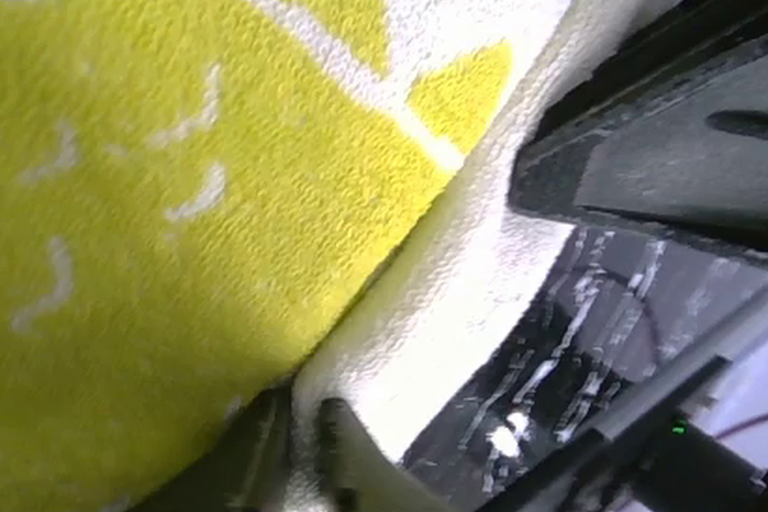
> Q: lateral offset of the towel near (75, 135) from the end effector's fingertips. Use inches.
Left 1 in
